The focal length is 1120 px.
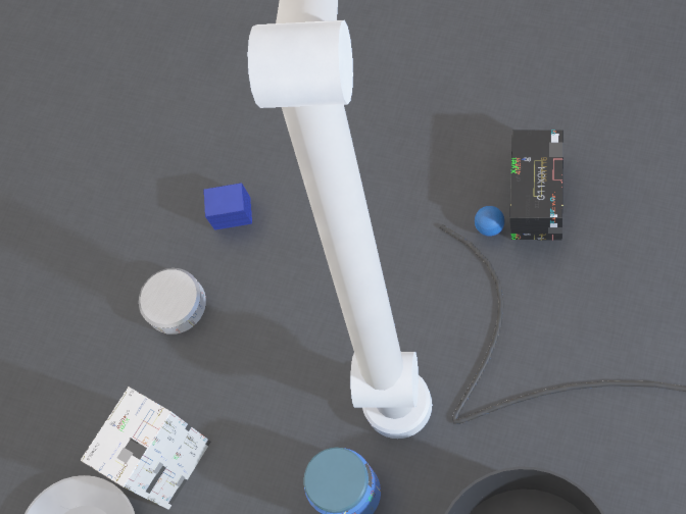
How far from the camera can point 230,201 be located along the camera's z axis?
1508 mm

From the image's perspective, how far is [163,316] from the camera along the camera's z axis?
4.845 feet

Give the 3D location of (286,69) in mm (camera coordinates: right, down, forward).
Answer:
(-43, -143, 850)

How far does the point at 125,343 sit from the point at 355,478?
1.327 feet

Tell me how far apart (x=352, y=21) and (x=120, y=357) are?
58.7 cm

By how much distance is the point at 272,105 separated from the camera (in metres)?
0.881

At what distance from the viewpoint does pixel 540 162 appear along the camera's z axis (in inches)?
55.97

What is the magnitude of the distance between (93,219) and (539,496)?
2.383ft

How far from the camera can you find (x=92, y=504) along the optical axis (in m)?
1.431

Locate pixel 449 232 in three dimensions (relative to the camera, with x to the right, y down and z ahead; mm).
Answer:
(142, -33, 1481)

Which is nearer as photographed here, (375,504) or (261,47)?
(261,47)

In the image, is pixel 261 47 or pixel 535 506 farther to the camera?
pixel 535 506

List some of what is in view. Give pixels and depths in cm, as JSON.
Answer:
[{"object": "box", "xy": [537, 185], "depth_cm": 141.1}, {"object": "jar", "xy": [341, 482], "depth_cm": 129.0}, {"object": "block", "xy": [228, 206], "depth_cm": 150.6}]

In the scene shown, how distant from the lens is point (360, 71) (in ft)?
5.261

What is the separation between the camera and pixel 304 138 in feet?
3.006

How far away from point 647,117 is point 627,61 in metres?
0.092

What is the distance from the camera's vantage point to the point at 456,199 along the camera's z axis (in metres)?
1.504
